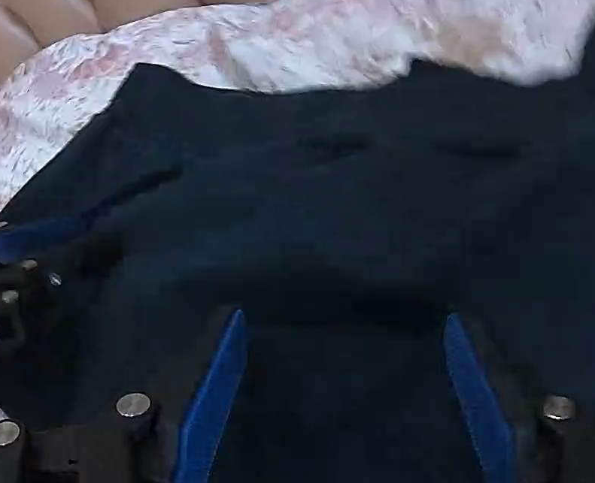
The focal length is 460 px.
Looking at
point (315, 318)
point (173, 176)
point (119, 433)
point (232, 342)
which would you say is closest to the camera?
point (119, 433)

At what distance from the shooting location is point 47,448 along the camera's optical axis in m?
0.070

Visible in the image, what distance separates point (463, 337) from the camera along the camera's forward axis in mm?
98

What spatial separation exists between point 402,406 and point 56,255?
163 mm

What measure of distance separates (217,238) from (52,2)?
436mm

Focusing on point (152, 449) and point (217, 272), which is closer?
point (152, 449)

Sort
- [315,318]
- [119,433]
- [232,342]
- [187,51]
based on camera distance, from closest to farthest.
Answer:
[119,433]
[232,342]
[315,318]
[187,51]

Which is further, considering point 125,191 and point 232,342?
point 125,191

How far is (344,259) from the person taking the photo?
0.143 metres

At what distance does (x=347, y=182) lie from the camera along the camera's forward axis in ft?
0.530

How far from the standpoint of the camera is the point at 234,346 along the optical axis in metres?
0.108

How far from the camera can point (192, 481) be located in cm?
7.2

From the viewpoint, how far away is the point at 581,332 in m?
0.104

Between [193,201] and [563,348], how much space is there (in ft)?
0.487

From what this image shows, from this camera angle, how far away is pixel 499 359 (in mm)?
88

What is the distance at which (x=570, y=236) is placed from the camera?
0.117 m

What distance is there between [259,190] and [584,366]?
12.9 cm

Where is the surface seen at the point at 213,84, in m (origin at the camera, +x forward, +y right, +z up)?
(0.303, -0.059, 0.106)

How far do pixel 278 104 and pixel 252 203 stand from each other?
0.215 feet

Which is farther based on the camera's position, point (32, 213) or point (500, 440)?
point (32, 213)

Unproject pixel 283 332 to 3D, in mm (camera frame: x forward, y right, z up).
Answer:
(146, -5, -29)

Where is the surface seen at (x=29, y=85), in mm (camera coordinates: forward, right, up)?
(431, -300, 161)

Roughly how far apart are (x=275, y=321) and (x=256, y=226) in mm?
37
